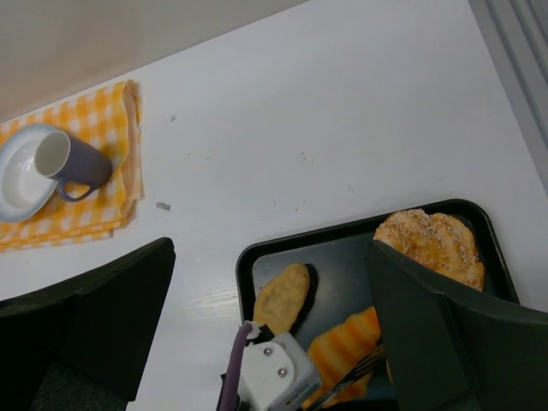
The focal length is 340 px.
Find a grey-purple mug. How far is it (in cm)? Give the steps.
Position in the image: (65, 158)
Edge pixels: (56, 179), (90, 144)
Size in the image = √((90 - 56)² + (179 - 144)²) = 49 px
Real size ≈ 8.4 cm
Depth = focal length × real size / size in the image = 340 × 8.4 / 49 = 58.3 cm
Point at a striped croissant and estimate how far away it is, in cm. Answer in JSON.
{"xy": [337, 350], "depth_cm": 40.5}
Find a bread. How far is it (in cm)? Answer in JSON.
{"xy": [437, 240], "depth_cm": 36.7}
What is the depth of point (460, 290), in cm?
8.6
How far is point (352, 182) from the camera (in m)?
0.494
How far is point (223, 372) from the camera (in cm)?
48.5
